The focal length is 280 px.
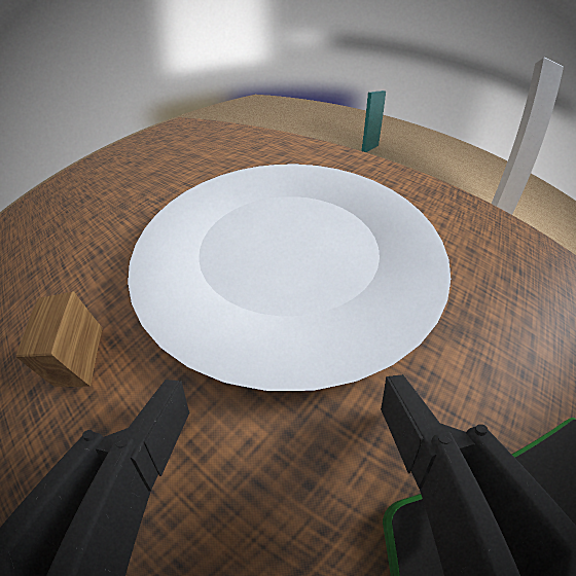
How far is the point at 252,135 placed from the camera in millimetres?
379

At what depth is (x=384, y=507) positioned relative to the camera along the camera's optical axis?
3.54 inches

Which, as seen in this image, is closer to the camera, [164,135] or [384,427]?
[384,427]

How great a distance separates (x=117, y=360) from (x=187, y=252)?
0.289ft

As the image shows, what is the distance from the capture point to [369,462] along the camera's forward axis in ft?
0.344

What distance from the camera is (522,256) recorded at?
197mm

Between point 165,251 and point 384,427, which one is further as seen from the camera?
point 165,251

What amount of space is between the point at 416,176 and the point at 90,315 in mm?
341

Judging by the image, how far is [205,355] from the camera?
0.127 m

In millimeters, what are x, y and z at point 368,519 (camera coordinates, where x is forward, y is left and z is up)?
(87, -34, -98)

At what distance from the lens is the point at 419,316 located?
14.1cm

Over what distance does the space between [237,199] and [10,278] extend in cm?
25.3

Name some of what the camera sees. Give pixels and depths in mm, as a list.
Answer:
- block (61, 340): 107 mm
- plate (289, 278): 174 mm

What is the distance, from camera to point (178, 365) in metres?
0.138

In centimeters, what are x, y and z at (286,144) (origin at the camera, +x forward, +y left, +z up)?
(34.6, 0.2, 19.4)

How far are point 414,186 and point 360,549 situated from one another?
1.015ft

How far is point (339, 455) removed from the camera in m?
0.108

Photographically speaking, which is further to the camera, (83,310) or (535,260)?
(535,260)
